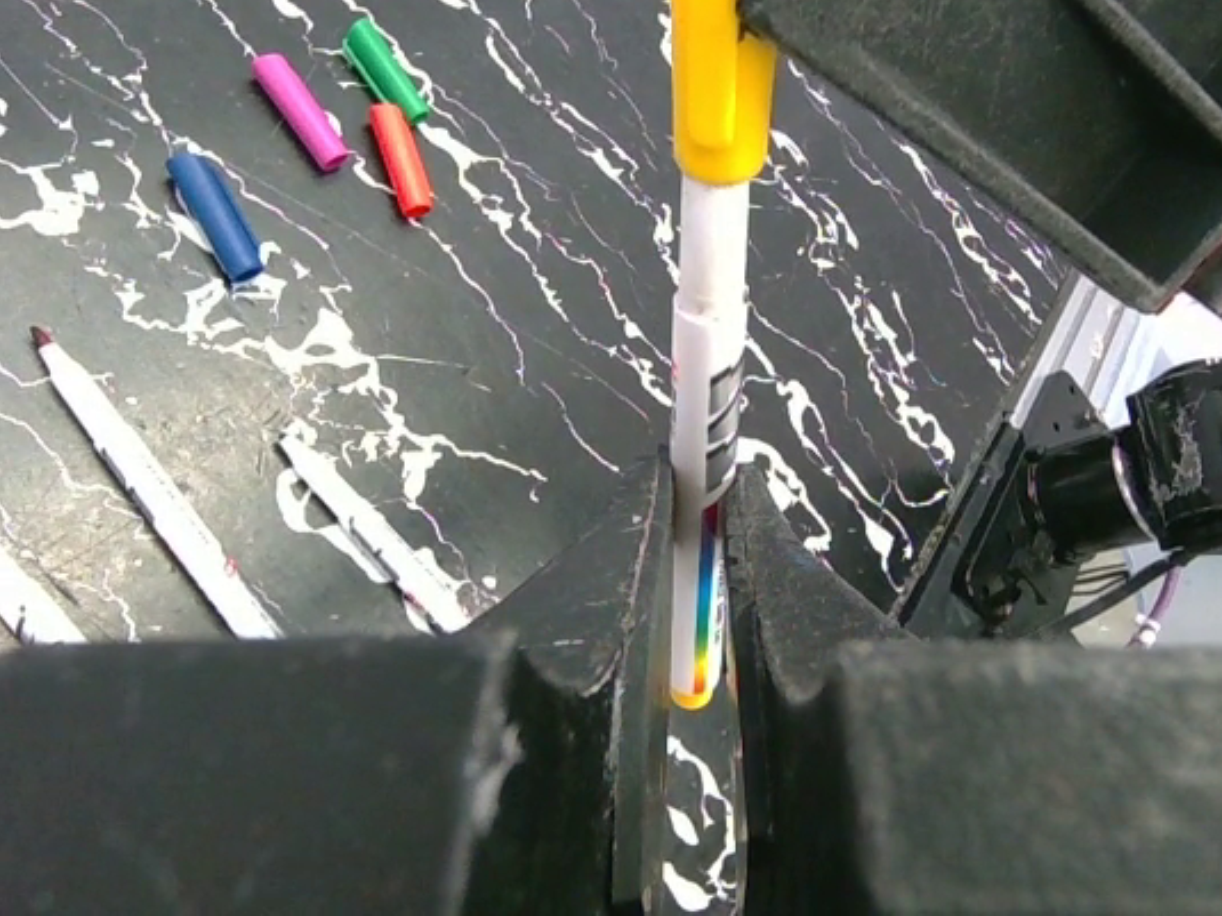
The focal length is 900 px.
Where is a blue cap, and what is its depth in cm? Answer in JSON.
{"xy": [218, 213], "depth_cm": 27.7}
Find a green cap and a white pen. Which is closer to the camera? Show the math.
Green cap: pixel (384, 67), depth ≈ 33.4 cm
White pen: pixel (709, 334), depth ≈ 11.7 cm
Comparison: 11.7 < 33.4
Closer to the camera: white pen
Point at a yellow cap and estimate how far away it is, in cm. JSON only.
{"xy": [722, 3], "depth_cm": 8.5}
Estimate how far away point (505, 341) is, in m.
0.336
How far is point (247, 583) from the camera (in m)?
0.255
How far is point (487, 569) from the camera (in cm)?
30.1
